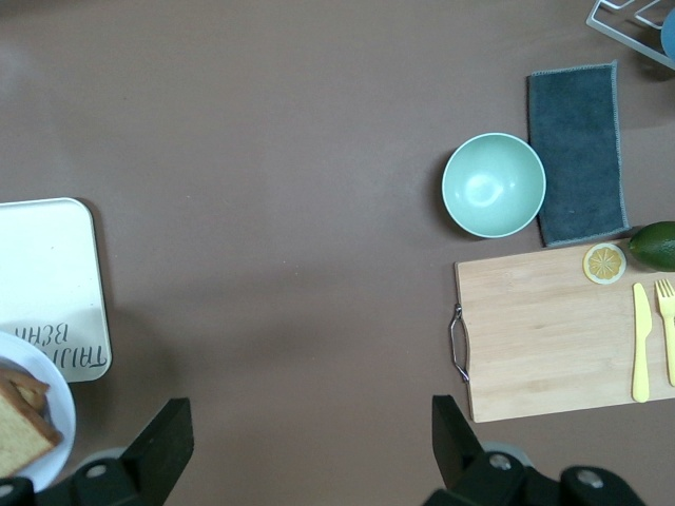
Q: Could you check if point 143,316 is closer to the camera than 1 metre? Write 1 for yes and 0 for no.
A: 1
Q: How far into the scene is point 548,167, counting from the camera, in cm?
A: 56.7 centimetres
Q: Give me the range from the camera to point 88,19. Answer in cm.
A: 55.8 centimetres
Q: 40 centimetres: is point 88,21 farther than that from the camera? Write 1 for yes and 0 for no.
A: 1
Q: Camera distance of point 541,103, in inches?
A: 22.0 inches
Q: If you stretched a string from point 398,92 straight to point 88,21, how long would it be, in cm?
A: 43.9 centimetres
